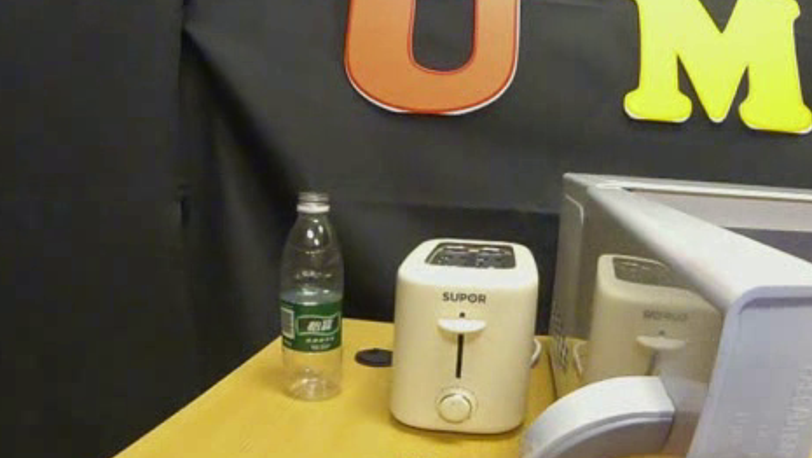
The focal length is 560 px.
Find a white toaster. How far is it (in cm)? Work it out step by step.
Pixel: (461, 278)
Opposite edges: (395, 333), (534, 339)
Size in the image = sqrt((534 - 395)^2 + (339 - 333)^2) = 139 px
True size ≈ 11.1 cm
Distance from the camera = focal length * true size / size in the image = 560 * 11.1 / 139 = 44.7 cm
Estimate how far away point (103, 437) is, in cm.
65.9
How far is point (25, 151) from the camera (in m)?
0.556
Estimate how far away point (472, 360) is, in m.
0.422
